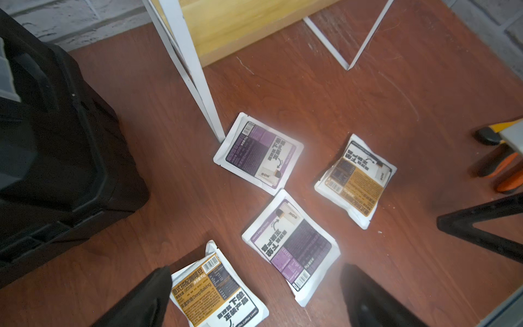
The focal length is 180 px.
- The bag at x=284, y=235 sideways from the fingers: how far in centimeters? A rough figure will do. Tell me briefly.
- Looks like 4 centimeters to the right.
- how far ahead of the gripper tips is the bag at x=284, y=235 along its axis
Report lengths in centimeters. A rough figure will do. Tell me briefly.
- Still 14 centimeters.
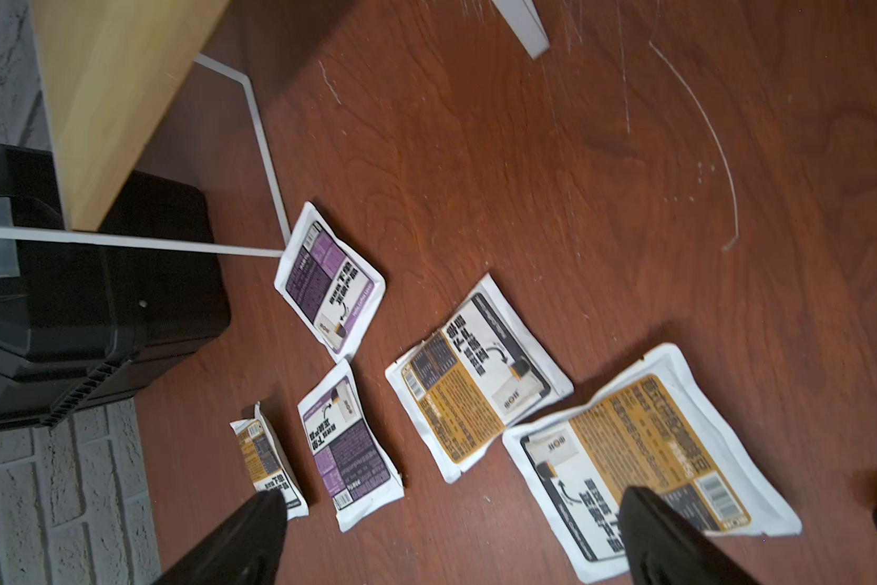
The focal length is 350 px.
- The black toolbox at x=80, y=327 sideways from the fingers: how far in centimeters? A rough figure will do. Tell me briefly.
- Looks like 34 centimeters to the left.
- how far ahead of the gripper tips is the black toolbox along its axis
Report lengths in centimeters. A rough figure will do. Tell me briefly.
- Still 21 centimeters.
